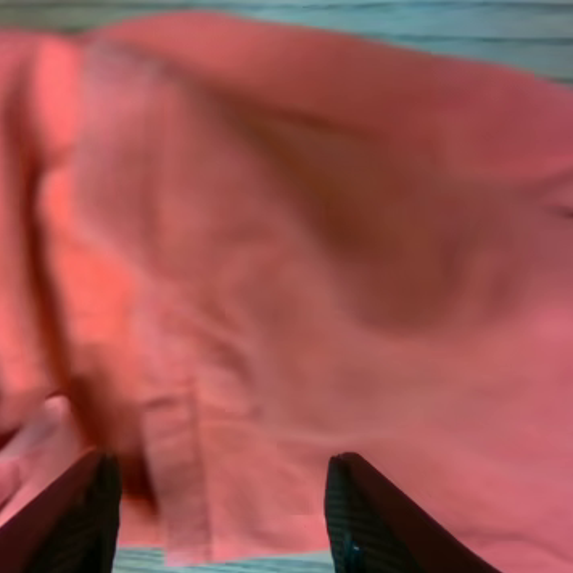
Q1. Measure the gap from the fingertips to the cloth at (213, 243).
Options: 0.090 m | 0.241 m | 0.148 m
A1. 0.090 m

